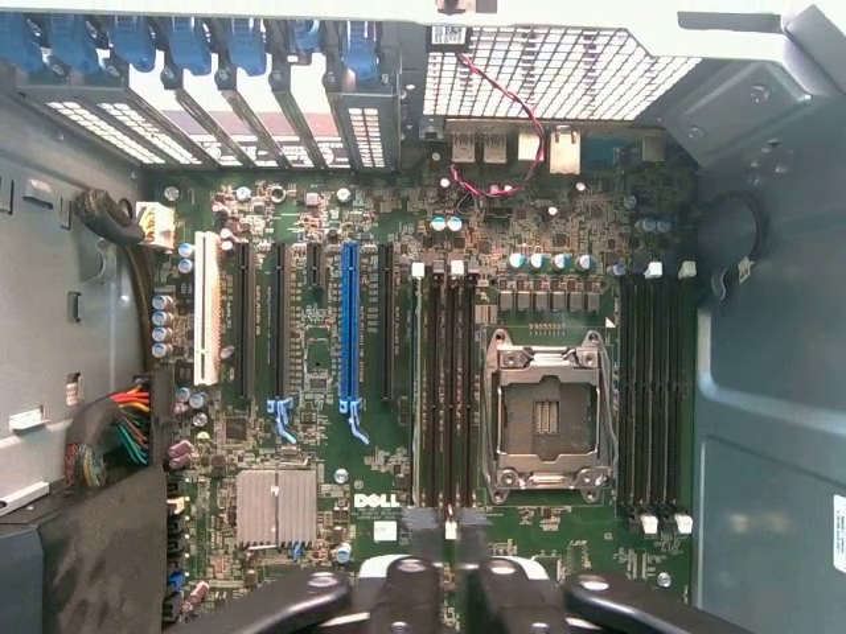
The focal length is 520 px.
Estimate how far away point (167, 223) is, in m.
0.293
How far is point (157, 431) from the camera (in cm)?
28.4
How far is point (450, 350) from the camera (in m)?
0.307
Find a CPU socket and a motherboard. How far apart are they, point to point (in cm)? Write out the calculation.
CPU socket: at (547, 403), depth ≈ 30.9 cm
Motherboard: at (384, 346), depth ≈ 30.4 cm
Offset in the image plane ≈ 10.3 cm
Depth offset = 30.9 − 30.4 = 0.5 cm
Distance = √(offset in the image plane² + depth offset²) = √(10.3² + 0.5²) = 10.3 cm
